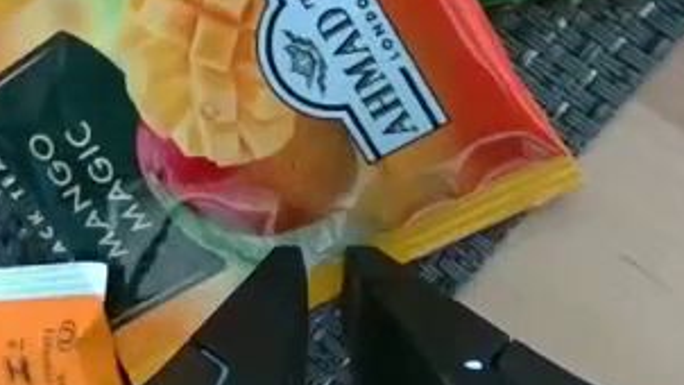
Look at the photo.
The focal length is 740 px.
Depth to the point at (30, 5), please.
approximately 104 millimeters

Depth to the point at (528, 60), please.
approximately 93 millimeters

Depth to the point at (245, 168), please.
approximately 101 millimeters

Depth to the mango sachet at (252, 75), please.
approximately 98 millimeters

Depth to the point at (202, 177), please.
approximately 103 millimeters

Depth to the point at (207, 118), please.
approximately 100 millimeters

